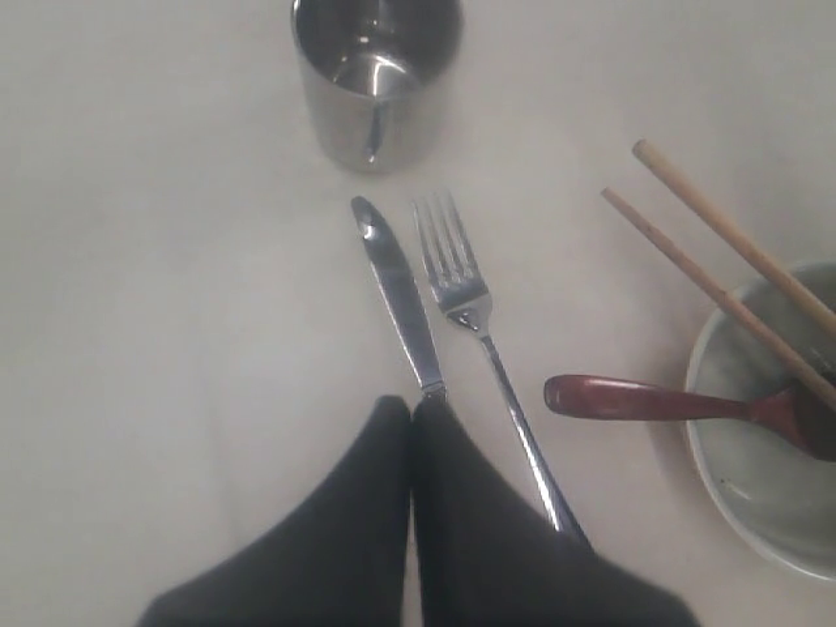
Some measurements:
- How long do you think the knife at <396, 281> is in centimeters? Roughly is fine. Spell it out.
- Eleven centimetres
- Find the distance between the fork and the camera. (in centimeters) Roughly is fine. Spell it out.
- Thirty-two centimetres
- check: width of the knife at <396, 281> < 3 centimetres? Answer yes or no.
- Yes
